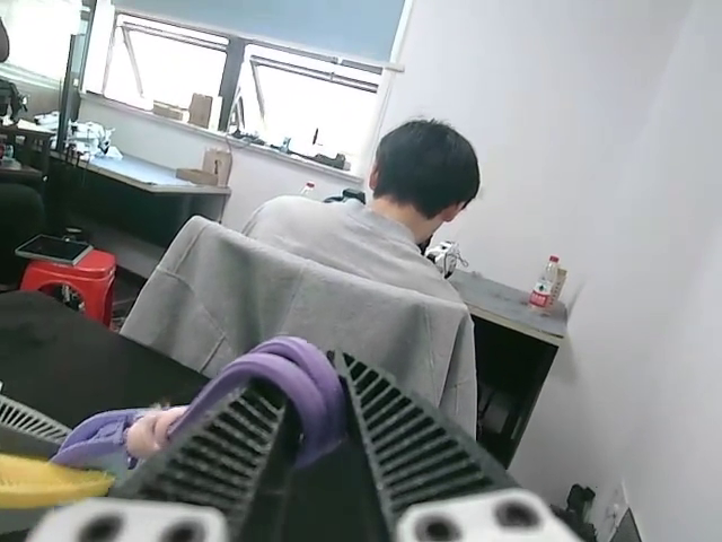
For my depth test, please say which of the surface at (236,258) and the surface at (692,429) is the farther object. surface at (692,429)
Estimate the true distance between the surface at (693,360) and the surface at (459,129). Report lengths in m. Leave out the unit. 1.2
The surface at (520,143) is how far from the camera in m? Leave out the unit. 2.0
Find the depth of the surface at (648,287). Report lengths in m. Leave out the unit. 1.6
Estimate the distance from the camera to the surface at (630,209). Report lengths in m. Leave out the unit. 1.7
Compute the depth of the surface at (693,360) in camera coordinates. Report lengths in m. Leave out the unit. 1.3
Is the camera more than 1 m away from the surface at (459,129)? Write 1 for yes and 0 for no. 1
Taking depth into account, what's the distance between the surface at (236,258) and the surface at (692,429) in m? Leave out the unit. 1.1
